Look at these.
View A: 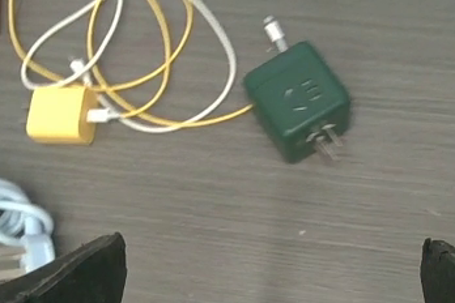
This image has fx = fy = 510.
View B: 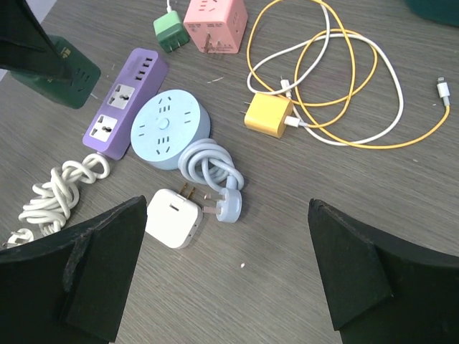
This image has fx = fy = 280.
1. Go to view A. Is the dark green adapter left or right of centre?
right
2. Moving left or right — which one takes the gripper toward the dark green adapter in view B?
left
